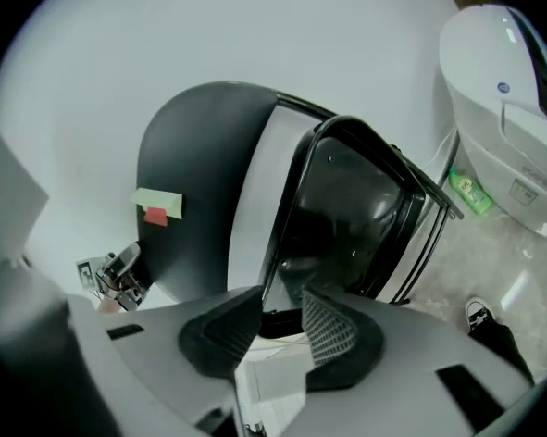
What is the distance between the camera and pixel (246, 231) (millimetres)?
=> In camera coordinates, pixel (246, 231) has a depth of 297 mm.
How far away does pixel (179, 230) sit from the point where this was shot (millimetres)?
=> The distance between the lens and pixel (179, 230) is 219 mm.
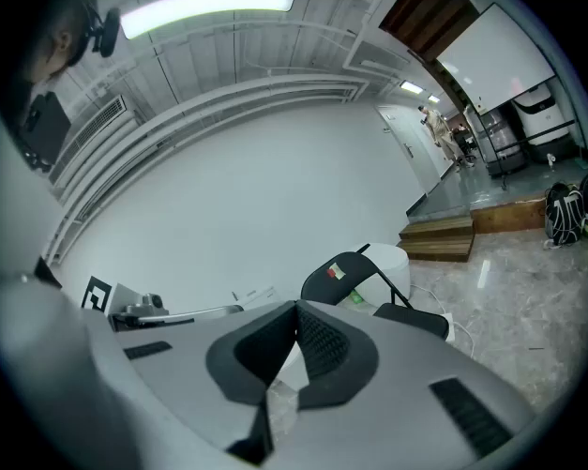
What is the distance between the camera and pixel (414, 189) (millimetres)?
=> In camera coordinates, pixel (414, 189) has a depth of 2093 mm.
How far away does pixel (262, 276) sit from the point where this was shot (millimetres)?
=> The distance between the lens and pixel (262, 276) is 1433 mm.
